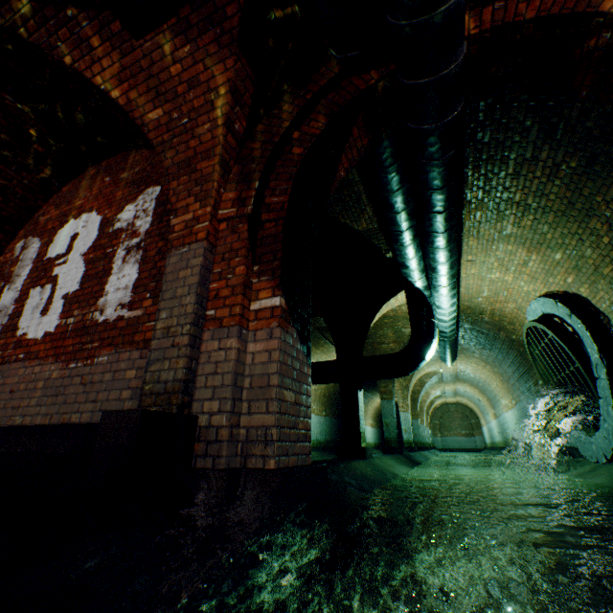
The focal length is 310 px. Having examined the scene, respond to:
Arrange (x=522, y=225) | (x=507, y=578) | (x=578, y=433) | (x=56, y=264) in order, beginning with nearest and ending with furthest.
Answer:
1. (x=507, y=578)
2. (x=56, y=264)
3. (x=522, y=225)
4. (x=578, y=433)

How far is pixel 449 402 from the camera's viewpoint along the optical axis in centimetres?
3103

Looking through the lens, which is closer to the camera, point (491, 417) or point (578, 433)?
point (578, 433)

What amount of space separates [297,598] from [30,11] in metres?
5.48

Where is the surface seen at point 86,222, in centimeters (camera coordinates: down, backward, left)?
(-121, -444, 318)

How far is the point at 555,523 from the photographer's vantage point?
3172 millimetres

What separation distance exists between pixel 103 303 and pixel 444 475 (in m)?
9.05

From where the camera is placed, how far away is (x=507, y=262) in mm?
6887

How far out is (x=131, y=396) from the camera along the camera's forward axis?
9.02ft

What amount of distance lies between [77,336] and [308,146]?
10.8 feet

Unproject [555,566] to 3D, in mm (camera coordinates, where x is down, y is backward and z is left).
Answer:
(1722, -2029, -1646)

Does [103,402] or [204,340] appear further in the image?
[103,402]

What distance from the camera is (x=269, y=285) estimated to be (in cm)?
267

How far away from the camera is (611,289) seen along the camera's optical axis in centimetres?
484

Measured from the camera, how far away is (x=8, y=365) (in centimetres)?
380

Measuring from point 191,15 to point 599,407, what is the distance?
824 cm

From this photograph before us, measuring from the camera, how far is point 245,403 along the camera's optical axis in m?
2.32

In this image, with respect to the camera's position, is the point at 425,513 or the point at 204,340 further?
the point at 425,513

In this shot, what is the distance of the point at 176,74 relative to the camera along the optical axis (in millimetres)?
3166

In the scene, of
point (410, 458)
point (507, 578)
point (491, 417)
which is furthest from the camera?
point (491, 417)

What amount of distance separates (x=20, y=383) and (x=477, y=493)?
6763 mm

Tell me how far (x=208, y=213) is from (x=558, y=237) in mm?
5801

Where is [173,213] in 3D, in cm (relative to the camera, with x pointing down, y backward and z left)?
(-96, -316, 137)
